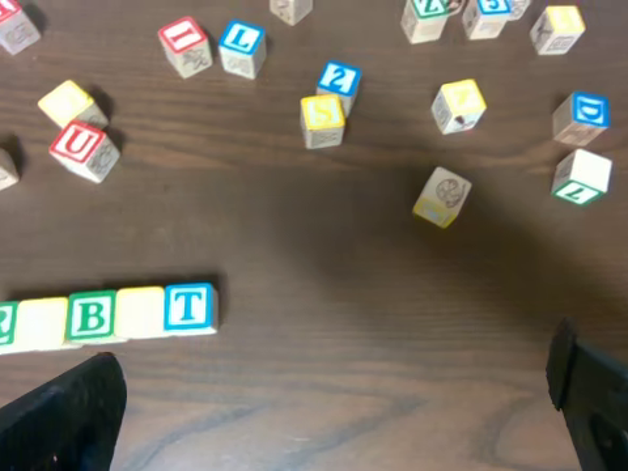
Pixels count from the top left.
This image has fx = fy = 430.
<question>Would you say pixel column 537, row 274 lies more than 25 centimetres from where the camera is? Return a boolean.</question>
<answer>True</answer>
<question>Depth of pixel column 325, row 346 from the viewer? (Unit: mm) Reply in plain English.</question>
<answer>Pixel column 325, row 346 lies at roughly 306 millimetres from the camera.</answer>
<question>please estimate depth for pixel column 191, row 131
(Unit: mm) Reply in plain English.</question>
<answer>Seen from the camera, pixel column 191, row 131 lies at a depth of 355 millimetres.</answer>
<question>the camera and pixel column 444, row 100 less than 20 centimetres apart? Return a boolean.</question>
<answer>False</answer>
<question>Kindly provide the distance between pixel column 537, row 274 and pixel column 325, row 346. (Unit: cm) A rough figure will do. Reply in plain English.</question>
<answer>The distance separating pixel column 537, row 274 and pixel column 325, row 346 is roughly 18 centimetres.</answer>
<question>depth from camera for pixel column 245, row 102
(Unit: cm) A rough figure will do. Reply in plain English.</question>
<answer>Pixel column 245, row 102 sits 37 centimetres from the camera.</answer>
